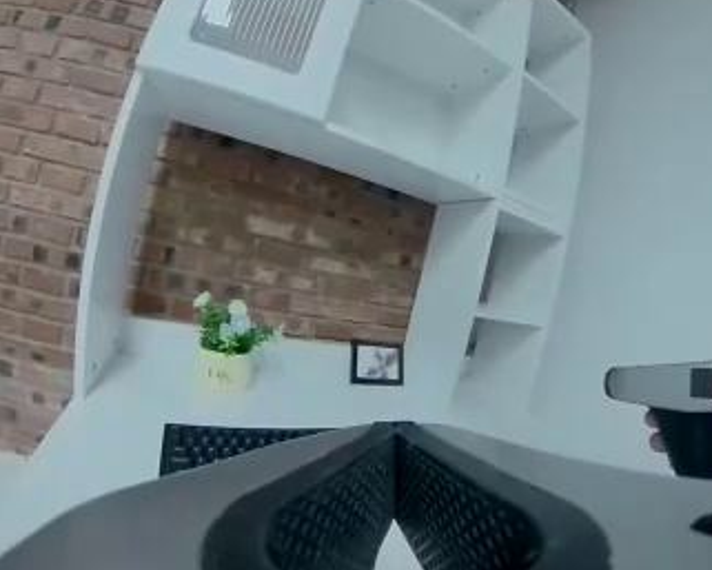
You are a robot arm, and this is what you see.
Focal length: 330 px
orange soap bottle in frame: No.
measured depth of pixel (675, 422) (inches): 6.6
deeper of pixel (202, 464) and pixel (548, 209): pixel (548, 209)
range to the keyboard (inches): 16.4
